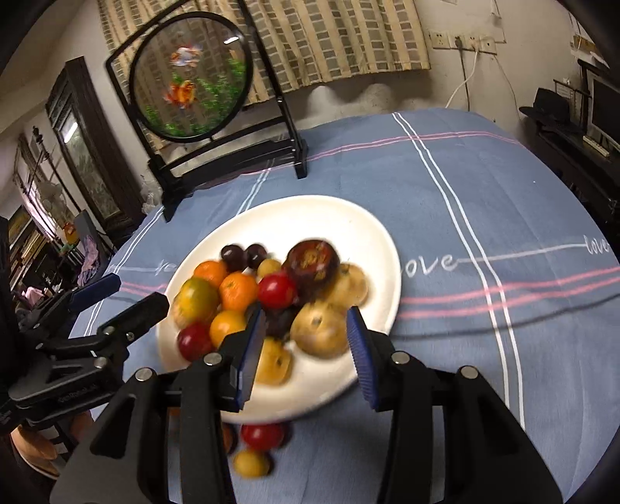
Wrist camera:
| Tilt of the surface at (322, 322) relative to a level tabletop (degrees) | 2 |
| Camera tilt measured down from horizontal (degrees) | 43 |
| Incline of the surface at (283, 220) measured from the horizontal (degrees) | 30 |
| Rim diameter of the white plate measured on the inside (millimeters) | 248 |
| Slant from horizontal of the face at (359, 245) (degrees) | 36 |
